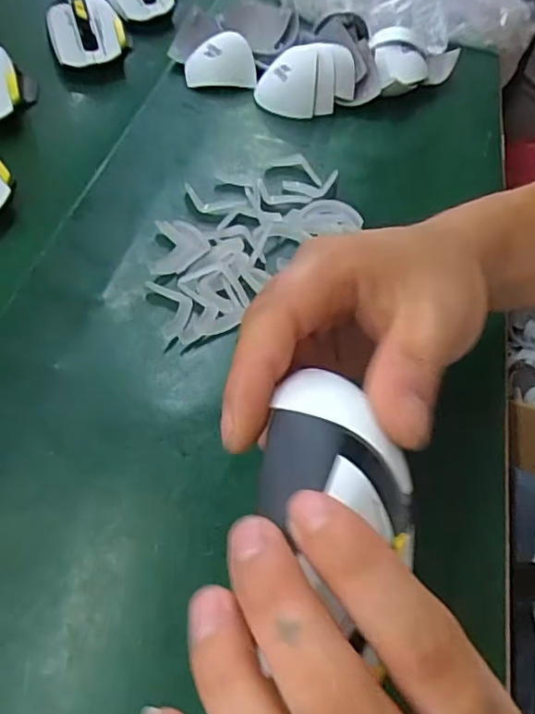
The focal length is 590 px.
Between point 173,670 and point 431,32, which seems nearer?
point 173,670

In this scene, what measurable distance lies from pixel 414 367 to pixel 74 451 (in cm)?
18.0

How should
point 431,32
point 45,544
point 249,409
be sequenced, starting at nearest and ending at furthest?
point 249,409, point 45,544, point 431,32

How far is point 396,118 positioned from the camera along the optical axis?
53.1 centimetres

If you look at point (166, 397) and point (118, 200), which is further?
point (118, 200)

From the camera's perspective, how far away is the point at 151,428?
310 millimetres

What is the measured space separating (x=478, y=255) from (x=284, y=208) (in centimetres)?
19.4

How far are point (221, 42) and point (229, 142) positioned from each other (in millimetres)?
103

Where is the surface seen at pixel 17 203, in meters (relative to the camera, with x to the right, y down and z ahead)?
(-0.176, -0.105, 0.427)

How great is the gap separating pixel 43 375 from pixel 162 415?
7.0 cm

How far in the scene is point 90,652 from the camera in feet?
0.775

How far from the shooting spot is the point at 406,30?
55.6 centimetres

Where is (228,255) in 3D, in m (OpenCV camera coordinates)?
(-0.025, -0.063, 0.387)

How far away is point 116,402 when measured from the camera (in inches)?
12.51

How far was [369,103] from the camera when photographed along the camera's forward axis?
526mm

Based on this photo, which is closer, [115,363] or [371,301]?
[371,301]

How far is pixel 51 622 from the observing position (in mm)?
242

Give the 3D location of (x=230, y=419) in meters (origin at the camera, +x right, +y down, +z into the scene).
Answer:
(-0.012, 0.021, 0.189)

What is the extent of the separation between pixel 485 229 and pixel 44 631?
26.7cm

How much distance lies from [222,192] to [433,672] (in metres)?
0.372

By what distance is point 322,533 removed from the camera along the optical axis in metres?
0.151

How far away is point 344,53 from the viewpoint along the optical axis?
52.5 centimetres

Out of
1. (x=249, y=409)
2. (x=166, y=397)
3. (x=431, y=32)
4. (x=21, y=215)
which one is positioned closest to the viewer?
(x=249, y=409)
